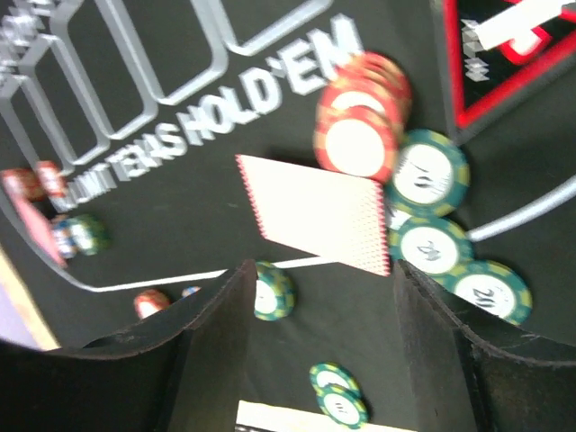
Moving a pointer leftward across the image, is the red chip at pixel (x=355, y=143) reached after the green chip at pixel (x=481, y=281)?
Yes.
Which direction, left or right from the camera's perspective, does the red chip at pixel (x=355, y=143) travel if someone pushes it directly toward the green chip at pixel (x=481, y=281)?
Right.
